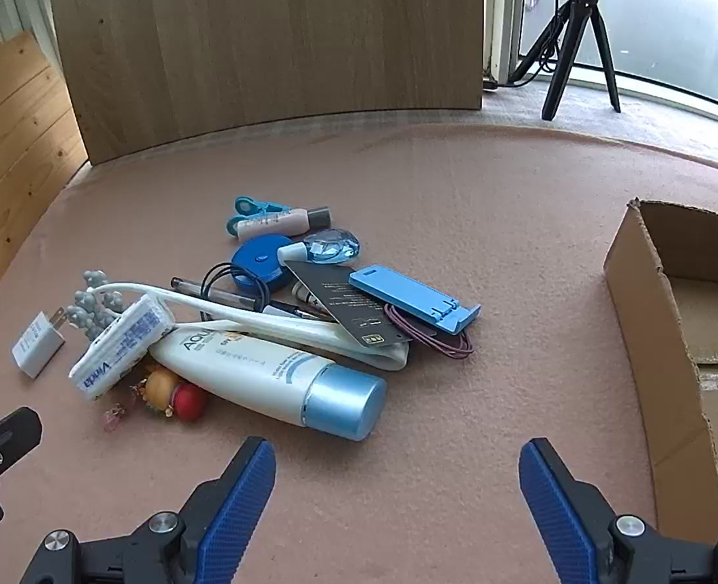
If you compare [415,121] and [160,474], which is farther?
[415,121]

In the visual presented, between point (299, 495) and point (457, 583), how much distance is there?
9.0cm

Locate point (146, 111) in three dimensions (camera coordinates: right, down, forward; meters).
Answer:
(-0.285, -0.246, 0.444)

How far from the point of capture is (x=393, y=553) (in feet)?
0.52

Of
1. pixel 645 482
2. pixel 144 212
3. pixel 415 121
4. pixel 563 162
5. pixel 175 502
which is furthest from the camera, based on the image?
pixel 415 121

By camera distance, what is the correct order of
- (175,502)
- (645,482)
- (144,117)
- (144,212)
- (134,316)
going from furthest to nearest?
(144,117), (144,212), (134,316), (175,502), (645,482)

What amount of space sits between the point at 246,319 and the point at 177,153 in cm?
33.2

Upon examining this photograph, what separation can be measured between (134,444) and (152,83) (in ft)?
1.43

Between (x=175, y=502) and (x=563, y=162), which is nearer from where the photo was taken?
(x=175, y=502)

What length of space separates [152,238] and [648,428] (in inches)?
16.09

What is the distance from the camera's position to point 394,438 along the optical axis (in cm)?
19.8

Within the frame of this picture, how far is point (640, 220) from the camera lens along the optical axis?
191mm

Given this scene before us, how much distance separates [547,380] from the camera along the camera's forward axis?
0.679ft

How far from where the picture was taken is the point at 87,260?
1.110 ft

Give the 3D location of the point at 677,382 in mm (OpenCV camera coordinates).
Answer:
(151, 39, 144)

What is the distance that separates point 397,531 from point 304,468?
0.191 ft

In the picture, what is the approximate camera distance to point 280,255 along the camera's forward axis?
26.3 centimetres

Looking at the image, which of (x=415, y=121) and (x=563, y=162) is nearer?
(x=563, y=162)

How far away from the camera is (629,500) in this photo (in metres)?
0.15

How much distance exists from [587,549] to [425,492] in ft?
0.44

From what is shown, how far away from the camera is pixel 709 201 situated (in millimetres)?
298

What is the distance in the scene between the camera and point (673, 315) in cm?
15.1

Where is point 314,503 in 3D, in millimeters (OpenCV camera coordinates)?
(-24, 104, 181)
